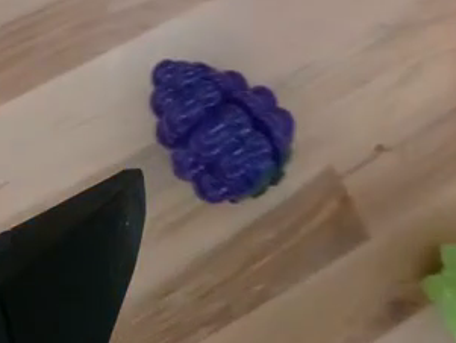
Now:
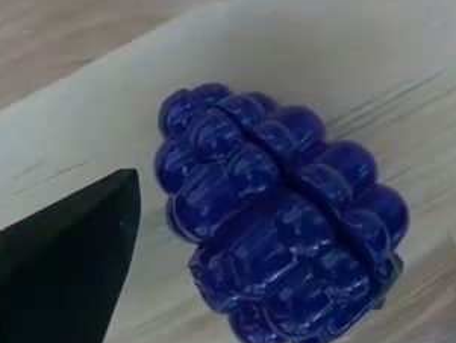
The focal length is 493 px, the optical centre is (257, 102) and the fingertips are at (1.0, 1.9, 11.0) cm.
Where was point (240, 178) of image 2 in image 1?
[201, 100]
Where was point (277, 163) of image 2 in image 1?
[221, 89]
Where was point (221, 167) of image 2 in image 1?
[190, 95]
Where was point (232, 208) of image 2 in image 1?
[198, 116]
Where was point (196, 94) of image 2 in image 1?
[175, 61]
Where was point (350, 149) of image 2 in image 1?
[262, 87]
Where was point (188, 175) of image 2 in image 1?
[172, 102]
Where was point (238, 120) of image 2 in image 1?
[200, 72]
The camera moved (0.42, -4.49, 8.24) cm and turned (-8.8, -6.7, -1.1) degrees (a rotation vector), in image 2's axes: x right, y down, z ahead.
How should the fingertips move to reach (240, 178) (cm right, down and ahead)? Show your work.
Same point in image 1: (201, 100)
Lens distortion: small
Without the rotation = (201, 100) rotated by (8.8, 6.7, 1.1) degrees = (259, 23)
Disparity in y = 23 − 178 = -155 px
Pixels from centre = 23 − 102 = -79 px
Depth = (focal length × move down − pixels from centre × move ahead) ÷ disparity = (493 × (-4.49) − (-79) × 8.24) ÷ (-155) = (-2213.57 − (-650.96)) ÷ (-155) = -1562.61 ÷ (-155) = 10.1 cm
Right of the camera = (x − centre x) × depth ÷ focal length = (240 − 257) × 10.1 ÷ 493 = -0.3 cm
Down from the camera = (y − centre y) × depth ÷ focal length = (178 − 102) × 10.1 ÷ 493 = 1.6 cm
From the fingertips = (right, down, depth) − fingertips = (-0.3, 1.6, 10.1) − (1.0, 1.9, 11.0) = (-1.3, -0.3, -0.9) cm
Between the fingers? yes
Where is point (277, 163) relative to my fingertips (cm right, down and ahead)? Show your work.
Same point in image 1: (221, 89)
Lens distortion: small
Without the rotation = (221, 89) rotated by (8.8, 6.7, 1.1) degrees = (280, 12)
Disparity in y = 12 − 163 = -151 px
Pixels from centre = 12 − 102 = -90 px
Depth = (focal length × move down − pixels from centre × move ahead) ÷ disparity = (493 × (-4.49) − (-90) × 8.24) ÷ (-151) = (-2213.57 − (-741.6)) ÷ (-151) = -1471.97 ÷ (-151) = 9.7 cm
Right of the camera = (x − centre x) × depth ÷ focal length = (277 − 257) × 9.7 ÷ 493 = 0.4 cm
Down from the camera = (y − centre y) × depth ÷ focal length = (163 − 102) × 9.7 ÷ 493 = 1.2 cm
From the fingertips = (right, down, depth) − fingertips = (0.4, 1.2, 9.7) − (1.0, 1.9, 11.0) = (-0.6, -0.7, -1.3) cm
Between the fingers? maybe
